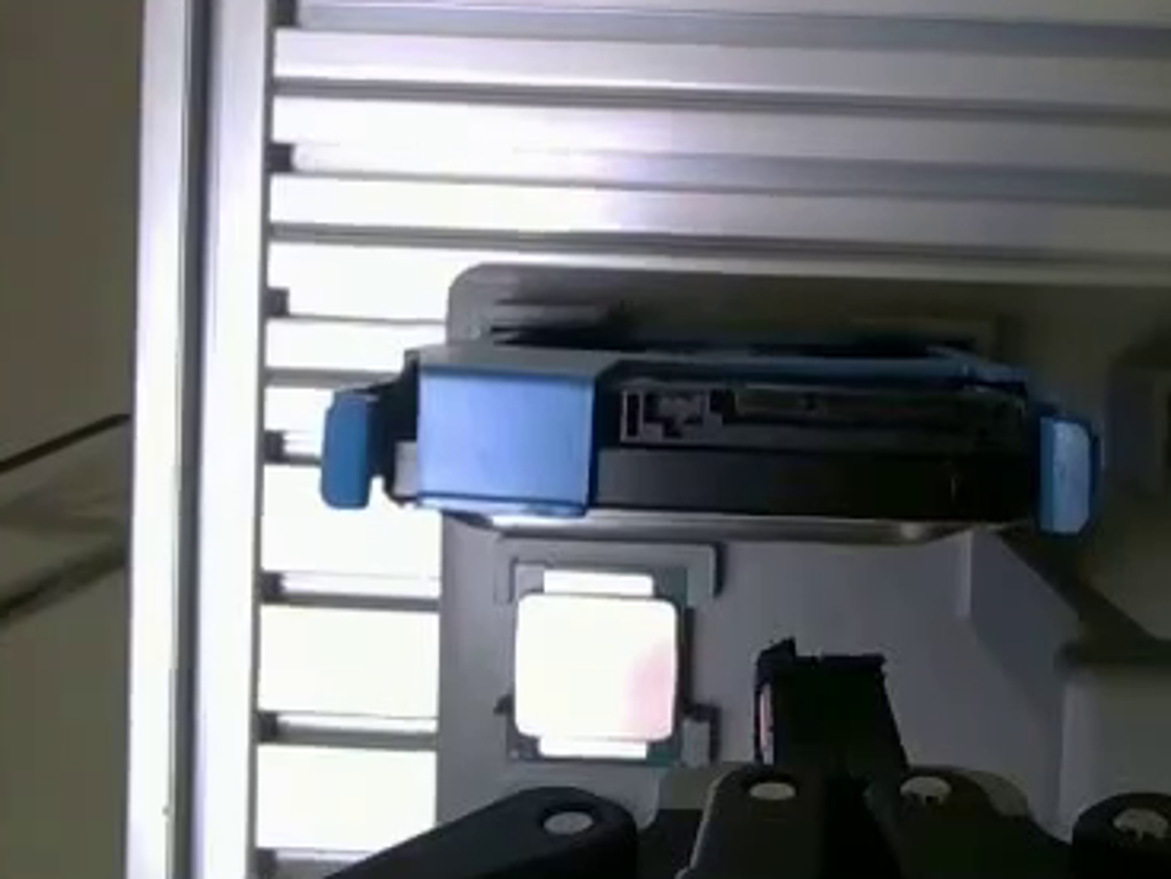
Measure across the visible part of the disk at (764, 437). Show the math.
Physical size ≈ 11.0 cm
Endpoints: (327, 428), (1087, 445)
Size in the image = √((1087 − 327)² + (445 − 428)²) = 760 px
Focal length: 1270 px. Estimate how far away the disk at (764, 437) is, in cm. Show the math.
Distance = focal length × physical size / size in the image = 1270 × 11.0 / 760 = 18.4 cm
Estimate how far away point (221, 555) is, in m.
0.347
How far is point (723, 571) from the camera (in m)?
0.338
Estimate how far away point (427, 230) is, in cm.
34.4
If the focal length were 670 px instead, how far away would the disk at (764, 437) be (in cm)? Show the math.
Distance = focal length × physical size / size in the image = 670 × 11.0 / 760 = 9.7 cm
